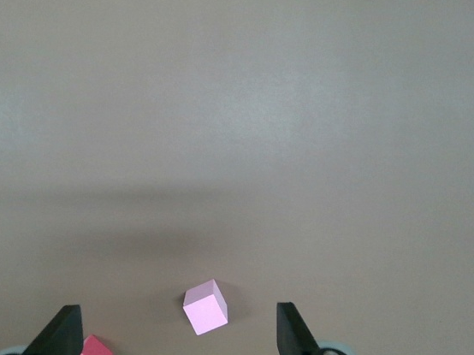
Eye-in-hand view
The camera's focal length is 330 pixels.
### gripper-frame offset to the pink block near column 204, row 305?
right 1.9 centimetres, down 19.3 centimetres and forward 39.0 centimetres

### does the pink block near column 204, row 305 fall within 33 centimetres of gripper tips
no

